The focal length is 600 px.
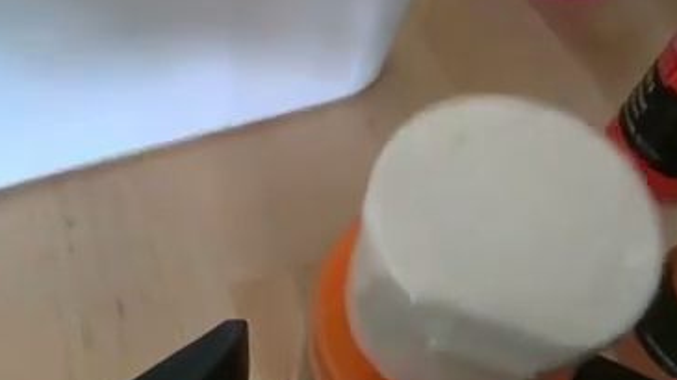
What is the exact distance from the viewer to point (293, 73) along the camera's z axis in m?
0.16

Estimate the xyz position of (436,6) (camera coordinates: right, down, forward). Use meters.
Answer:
(0.034, -0.063, 0.214)

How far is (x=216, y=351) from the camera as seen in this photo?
90 mm

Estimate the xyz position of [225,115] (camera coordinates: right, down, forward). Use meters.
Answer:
(-0.031, -0.020, 0.168)

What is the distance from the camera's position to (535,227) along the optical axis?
52mm

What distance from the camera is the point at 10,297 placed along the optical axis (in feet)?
0.47

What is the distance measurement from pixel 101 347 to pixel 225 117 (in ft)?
0.23

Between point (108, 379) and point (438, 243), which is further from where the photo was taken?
point (108, 379)

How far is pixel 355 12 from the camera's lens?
0.496ft

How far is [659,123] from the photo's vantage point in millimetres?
161

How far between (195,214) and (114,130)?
30 mm

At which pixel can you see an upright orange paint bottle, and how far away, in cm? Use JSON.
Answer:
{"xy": [470, 301], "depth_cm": 4.9}

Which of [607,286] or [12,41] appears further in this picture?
[12,41]

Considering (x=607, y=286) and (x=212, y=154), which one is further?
(x=212, y=154)

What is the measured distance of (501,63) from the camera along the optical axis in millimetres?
202

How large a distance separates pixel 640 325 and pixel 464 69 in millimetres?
97

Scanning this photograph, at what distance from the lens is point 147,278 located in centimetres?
14.9

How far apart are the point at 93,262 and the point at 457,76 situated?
0.404 feet
